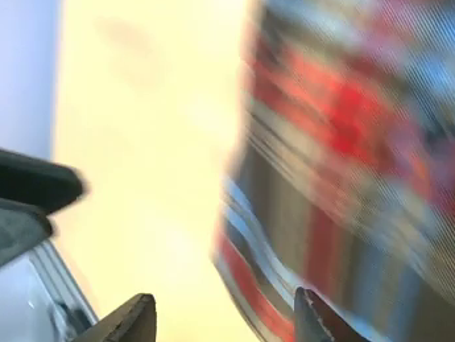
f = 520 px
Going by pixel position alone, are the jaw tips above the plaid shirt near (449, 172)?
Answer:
No.
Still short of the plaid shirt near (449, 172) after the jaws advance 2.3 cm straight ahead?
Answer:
yes
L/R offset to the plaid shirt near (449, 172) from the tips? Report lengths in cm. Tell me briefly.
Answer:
7.5 cm to the right, more or less.
